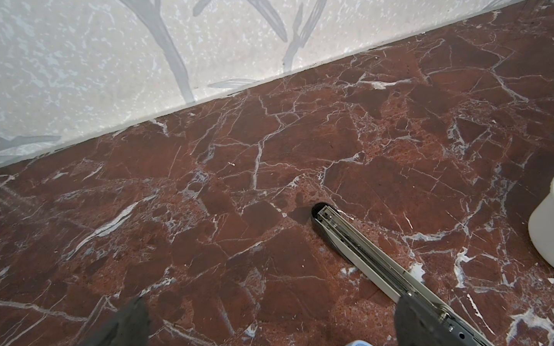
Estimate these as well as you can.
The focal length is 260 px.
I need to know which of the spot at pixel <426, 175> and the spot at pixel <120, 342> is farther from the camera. The spot at pixel <426, 175>.
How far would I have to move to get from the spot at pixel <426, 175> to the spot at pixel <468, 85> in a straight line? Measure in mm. About 199 millimetres.
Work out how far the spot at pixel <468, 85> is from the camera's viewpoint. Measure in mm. About 419 millimetres.
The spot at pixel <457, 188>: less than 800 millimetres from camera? Yes.
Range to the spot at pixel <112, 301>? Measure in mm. About 284 millimetres.
